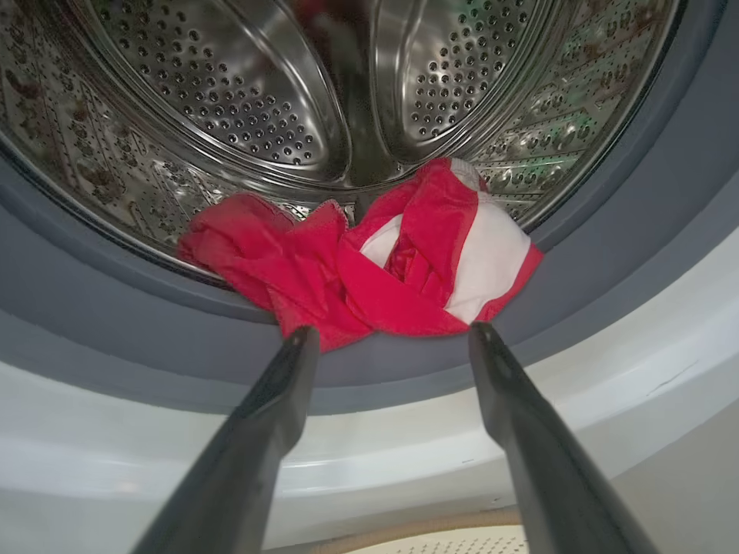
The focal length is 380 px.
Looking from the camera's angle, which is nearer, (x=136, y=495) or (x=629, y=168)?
(x=629, y=168)

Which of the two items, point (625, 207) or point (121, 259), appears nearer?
point (625, 207)

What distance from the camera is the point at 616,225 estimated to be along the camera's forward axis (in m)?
0.16

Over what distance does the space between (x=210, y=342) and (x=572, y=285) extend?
19.6 centimetres

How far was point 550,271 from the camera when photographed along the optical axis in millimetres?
187

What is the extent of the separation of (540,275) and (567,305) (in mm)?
21

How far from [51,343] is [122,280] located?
2.18 inches

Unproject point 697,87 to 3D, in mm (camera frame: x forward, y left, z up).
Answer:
(124, -119, 70)

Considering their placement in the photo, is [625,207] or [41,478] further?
[41,478]

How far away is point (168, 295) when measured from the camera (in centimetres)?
22.3

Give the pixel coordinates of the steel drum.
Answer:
[236,100]

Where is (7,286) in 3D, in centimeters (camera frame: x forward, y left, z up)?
(16.8, 15.5, -0.4)

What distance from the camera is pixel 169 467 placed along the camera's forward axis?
0.792 ft

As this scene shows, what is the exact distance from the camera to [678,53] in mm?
125

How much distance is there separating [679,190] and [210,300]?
0.24 metres

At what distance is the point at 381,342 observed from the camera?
0.22m

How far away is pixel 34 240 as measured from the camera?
0.20 m

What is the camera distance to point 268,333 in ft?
0.75
